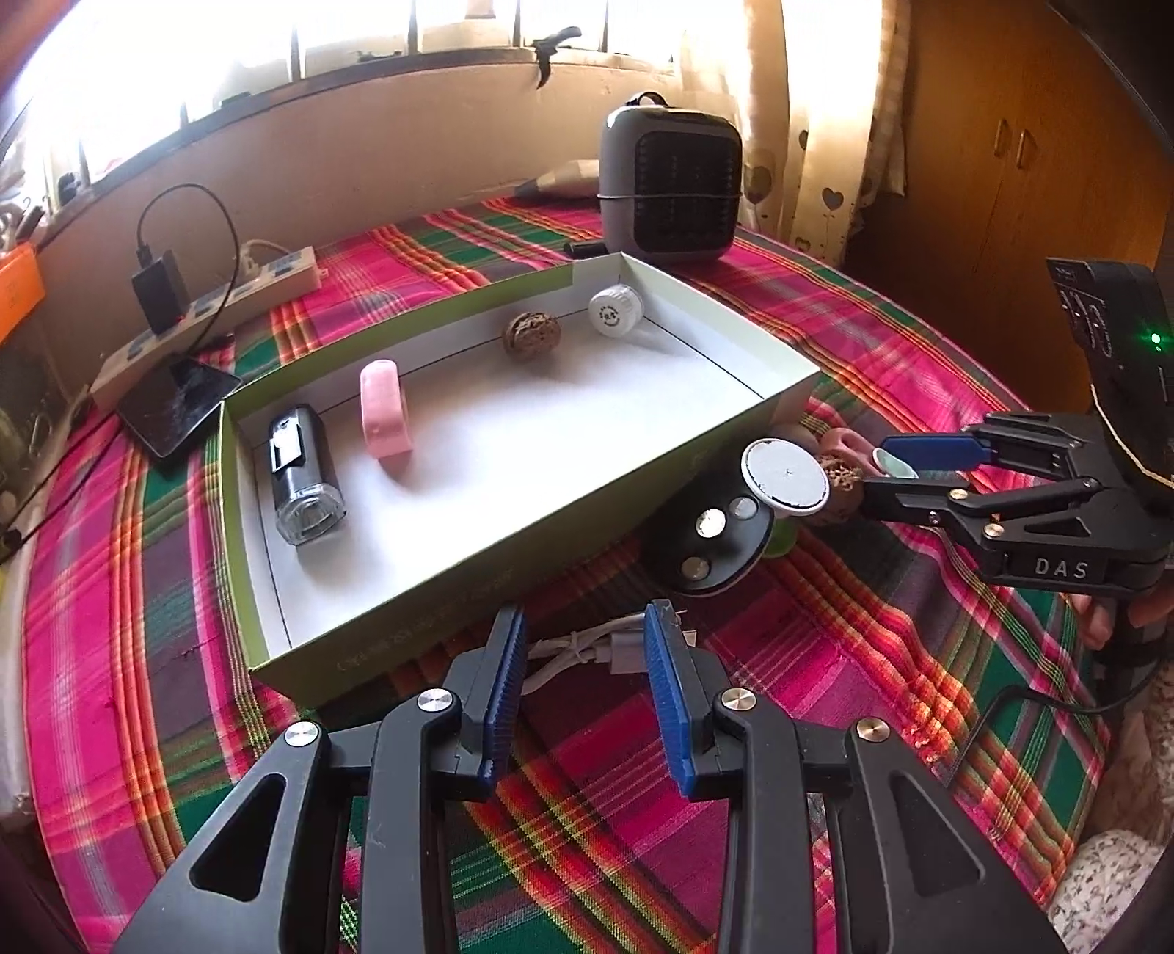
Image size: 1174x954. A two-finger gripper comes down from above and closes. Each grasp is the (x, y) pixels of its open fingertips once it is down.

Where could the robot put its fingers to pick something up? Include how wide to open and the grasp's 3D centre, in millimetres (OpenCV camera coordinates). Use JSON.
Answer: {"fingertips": [[349, 436], [433, 412]], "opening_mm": 40, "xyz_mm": [-87, -33, 187]}

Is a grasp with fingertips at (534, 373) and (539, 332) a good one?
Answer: Yes

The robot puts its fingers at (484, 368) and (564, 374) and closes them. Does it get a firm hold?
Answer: No

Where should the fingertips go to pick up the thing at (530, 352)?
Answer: [[478, 380], [577, 328]]

